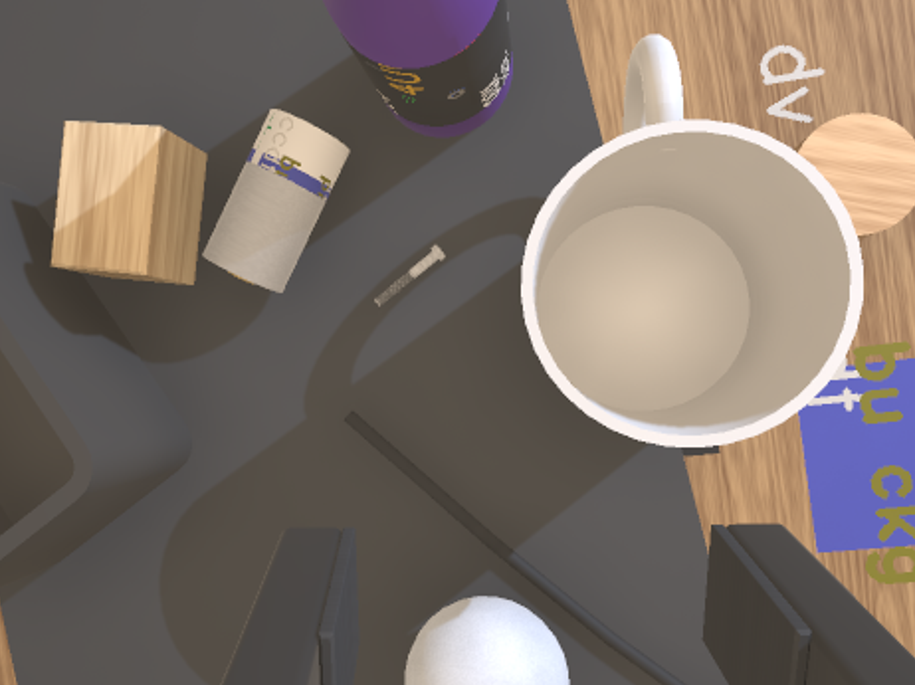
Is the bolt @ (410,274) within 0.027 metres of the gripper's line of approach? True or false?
false
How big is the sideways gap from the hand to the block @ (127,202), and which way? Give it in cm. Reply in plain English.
Taken left-right from the claw, the block @ (127,202) is located 12.7 centimetres left.
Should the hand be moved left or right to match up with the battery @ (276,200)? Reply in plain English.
To line up with the battery @ (276,200), the gripper must shift left.
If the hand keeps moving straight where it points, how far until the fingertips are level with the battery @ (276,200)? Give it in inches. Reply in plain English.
The remaining forward travel before the fingers are even with the battery @ (276,200) is 6.3 inches.
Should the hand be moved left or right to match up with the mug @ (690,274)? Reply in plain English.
The side of the gripper that the mug @ (690,274) is on is the right.
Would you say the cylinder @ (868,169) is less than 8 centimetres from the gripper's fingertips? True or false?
false
